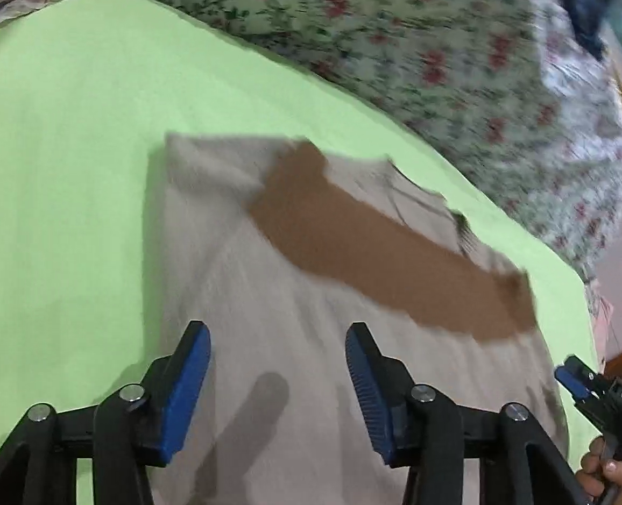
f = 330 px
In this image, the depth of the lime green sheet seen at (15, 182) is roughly 5.0 inches.
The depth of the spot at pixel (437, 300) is 10.6 inches.
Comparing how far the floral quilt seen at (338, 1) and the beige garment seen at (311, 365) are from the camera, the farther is the floral quilt.
